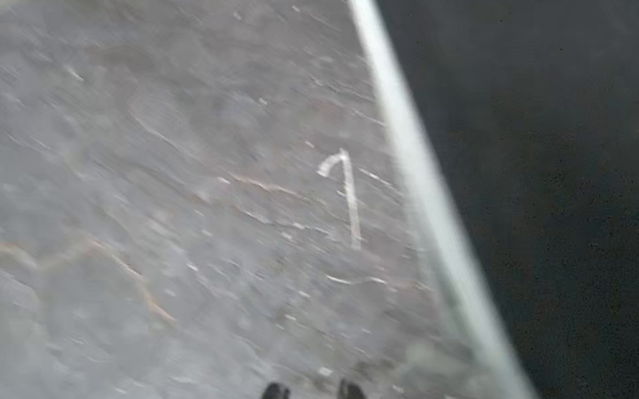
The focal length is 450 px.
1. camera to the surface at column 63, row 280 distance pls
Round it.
about 0.28 metres
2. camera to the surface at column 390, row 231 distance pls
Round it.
about 0.29 metres
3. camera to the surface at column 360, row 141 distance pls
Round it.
about 0.32 metres
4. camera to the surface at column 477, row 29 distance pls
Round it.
about 0.09 metres
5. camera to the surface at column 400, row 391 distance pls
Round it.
about 0.25 metres
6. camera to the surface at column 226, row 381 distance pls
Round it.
about 0.25 metres
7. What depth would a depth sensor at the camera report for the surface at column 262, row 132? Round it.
about 0.32 metres
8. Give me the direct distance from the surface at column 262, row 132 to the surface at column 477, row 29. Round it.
about 0.25 metres
